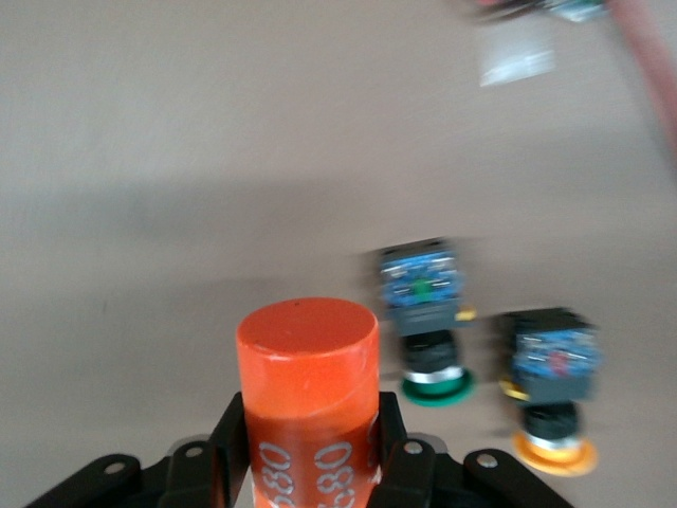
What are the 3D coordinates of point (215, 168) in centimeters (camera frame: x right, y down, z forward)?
(-6.4, -4.5, 20.7)

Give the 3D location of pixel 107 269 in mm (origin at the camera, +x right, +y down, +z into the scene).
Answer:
(-129, 6, 225)

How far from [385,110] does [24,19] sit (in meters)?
0.18

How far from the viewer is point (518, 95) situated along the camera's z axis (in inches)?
7.47

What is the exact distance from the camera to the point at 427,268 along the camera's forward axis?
0.19 m

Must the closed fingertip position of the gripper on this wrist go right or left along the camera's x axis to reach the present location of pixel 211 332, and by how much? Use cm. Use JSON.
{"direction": "left", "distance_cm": 6.4}

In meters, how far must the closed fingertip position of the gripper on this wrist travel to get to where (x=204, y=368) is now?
0.10

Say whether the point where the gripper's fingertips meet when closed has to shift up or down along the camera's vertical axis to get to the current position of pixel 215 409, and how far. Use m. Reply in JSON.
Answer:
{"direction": "down", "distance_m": 0.028}

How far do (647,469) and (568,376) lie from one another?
4.13 inches

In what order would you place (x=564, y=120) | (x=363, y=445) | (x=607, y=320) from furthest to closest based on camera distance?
(x=607, y=320)
(x=564, y=120)
(x=363, y=445)

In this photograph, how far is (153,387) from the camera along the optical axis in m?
0.24

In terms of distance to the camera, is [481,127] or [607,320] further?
[607,320]

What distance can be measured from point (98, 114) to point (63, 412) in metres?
0.18

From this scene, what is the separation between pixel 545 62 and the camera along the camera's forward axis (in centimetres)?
18.5

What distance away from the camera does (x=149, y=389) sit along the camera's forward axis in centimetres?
24.4

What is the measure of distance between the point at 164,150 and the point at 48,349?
14.2cm

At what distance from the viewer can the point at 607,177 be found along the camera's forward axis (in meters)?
0.20

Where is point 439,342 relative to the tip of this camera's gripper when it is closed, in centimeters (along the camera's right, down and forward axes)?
(5.8, -2.2, 3.4)

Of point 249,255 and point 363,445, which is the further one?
point 249,255

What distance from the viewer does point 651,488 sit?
0.24 meters

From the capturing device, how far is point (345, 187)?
20.6 cm

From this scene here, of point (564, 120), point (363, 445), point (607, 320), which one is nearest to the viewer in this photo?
point (363, 445)

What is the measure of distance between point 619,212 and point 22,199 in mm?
308

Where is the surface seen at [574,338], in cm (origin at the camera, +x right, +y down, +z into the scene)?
(11.1, 3.8, 19.4)

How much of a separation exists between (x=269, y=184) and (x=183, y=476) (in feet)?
0.46

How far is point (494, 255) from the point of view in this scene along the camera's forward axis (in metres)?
0.21

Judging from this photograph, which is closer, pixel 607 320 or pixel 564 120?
pixel 564 120
